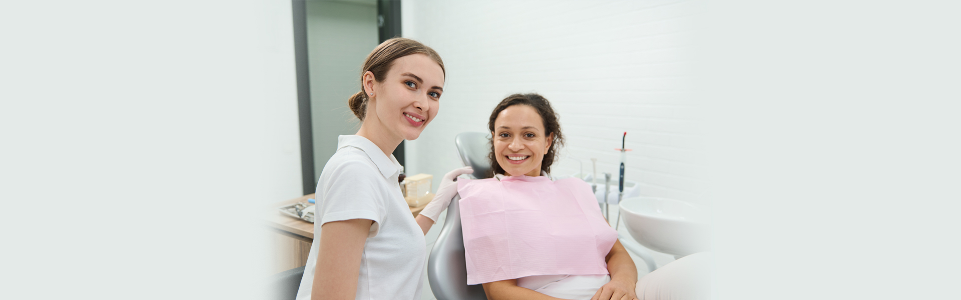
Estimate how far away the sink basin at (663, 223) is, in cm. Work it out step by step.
Edge pixels: (621, 221), (707, 231)
Physical size ~ 30.2 cm
Size in the image = sqrt((707 - 621)**2 + (231 - 221)**2) = 87 px
Focal length ~ 430 px
Depth = focal length * physical size / size in the image = 430 * 30.2 / 87 = 149.3 cm
